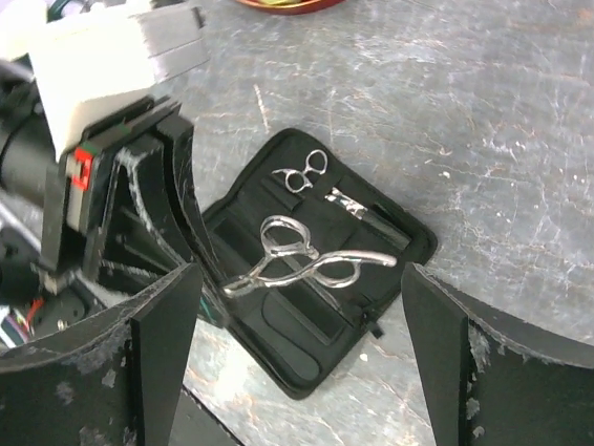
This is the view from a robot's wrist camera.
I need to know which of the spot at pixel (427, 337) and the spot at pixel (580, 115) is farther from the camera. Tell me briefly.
the spot at pixel (580, 115)
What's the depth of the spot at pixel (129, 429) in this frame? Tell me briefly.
The camera is 9 cm from the spot at pixel (129, 429).
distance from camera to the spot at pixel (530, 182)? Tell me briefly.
39 cm or so.
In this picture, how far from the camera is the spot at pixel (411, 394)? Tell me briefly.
Maybe 39 cm.
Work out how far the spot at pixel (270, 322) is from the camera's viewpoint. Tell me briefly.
Around 42 cm.
